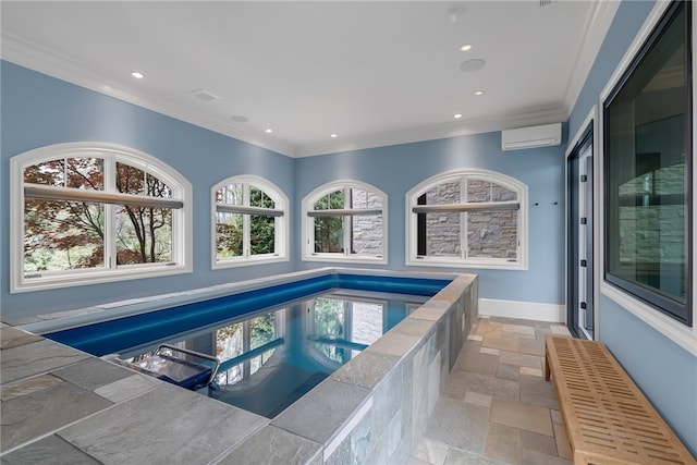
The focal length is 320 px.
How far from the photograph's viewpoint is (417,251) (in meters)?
5.66

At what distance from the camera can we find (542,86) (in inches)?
152

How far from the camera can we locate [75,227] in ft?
12.0

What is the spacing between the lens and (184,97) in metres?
4.17

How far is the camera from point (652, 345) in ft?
5.21

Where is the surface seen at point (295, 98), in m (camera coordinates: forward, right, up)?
(4.22, -0.70, 1.78)

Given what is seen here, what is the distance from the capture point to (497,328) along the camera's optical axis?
13.7 feet

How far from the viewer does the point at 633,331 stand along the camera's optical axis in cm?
184

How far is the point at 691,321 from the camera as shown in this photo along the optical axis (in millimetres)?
1224

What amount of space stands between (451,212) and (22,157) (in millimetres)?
5368

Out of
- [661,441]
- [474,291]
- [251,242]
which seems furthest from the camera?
[251,242]

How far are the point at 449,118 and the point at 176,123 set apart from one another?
13.1 feet

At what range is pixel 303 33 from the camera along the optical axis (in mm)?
2830

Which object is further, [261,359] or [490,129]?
[490,129]

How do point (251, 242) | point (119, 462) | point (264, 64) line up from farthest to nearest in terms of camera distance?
point (251, 242) > point (264, 64) > point (119, 462)

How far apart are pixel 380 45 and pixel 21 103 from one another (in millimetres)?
3479

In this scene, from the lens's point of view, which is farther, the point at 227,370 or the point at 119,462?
the point at 227,370

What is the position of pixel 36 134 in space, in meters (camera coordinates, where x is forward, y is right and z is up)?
(3.13, -3.08, 0.97)

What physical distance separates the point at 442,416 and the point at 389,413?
0.95m

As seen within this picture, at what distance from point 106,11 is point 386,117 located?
11.3ft

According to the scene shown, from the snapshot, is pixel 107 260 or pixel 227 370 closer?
pixel 227 370

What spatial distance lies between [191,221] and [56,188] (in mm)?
1507

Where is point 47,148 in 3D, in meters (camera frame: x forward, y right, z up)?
(3.19, -3.03, 0.84)
